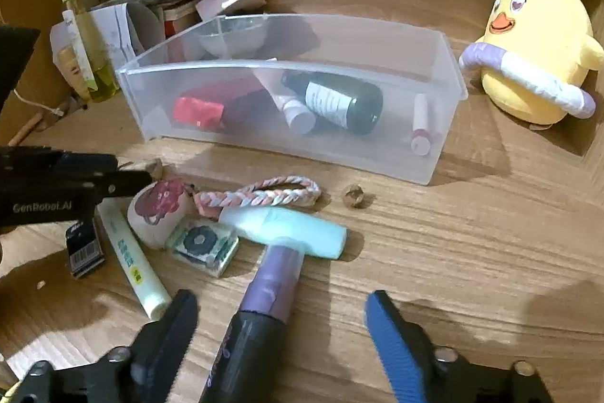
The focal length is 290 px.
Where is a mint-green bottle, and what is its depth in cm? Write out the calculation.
Location: (286, 232)
Edges: (220, 213), (345, 243)
Apparent size = sqrt((345 - 220)**2 + (243 - 213)**2) = 129 px
True size ~ 7.1 cm
Distance from the camera = focal length * true size / apparent size = 290 * 7.1 / 129 = 16.0 cm
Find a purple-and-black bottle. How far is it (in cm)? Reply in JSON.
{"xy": [257, 325], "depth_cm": 11.2}
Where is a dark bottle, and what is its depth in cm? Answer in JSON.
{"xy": [338, 98], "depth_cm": 16.1}
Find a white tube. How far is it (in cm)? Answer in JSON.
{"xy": [133, 258], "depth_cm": 15.0}
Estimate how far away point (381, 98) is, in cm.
14.8
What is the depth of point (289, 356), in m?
0.12
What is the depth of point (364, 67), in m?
0.28
